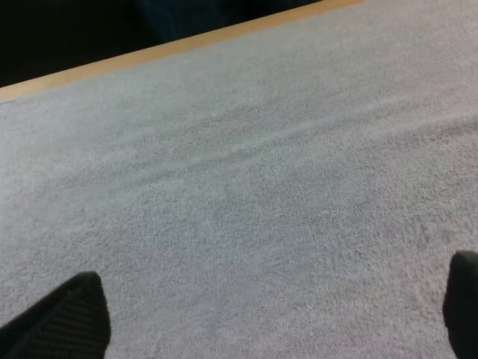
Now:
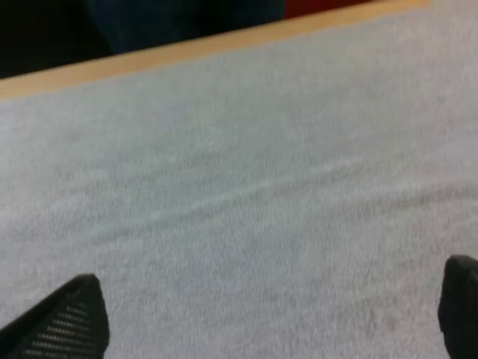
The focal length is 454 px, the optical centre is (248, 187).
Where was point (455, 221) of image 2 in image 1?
out of view
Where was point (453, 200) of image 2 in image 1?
out of view
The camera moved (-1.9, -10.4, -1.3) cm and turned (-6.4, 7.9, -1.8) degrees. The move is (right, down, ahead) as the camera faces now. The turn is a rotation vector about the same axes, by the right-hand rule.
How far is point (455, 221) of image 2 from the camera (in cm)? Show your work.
In image 1: out of view, so can't triangulate
Estimated depth ≈ 40.8 cm
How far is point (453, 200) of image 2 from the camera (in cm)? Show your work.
In image 1: out of view, so can't triangulate
Estimated depth ≈ 42.2 cm
